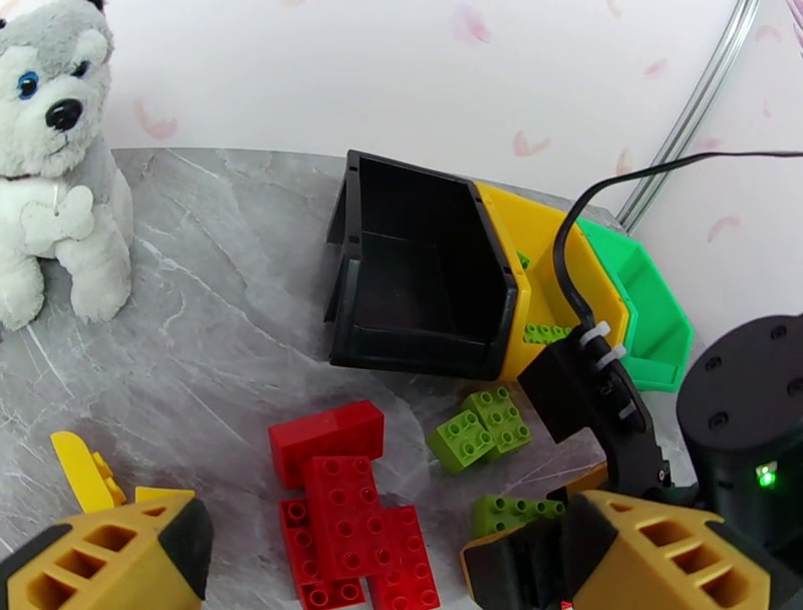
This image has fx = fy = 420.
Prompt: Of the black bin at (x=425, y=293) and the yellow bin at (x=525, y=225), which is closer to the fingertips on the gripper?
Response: The black bin

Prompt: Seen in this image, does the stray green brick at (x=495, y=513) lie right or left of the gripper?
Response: Right

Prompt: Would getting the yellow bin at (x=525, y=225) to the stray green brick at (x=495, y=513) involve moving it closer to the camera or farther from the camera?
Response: Closer

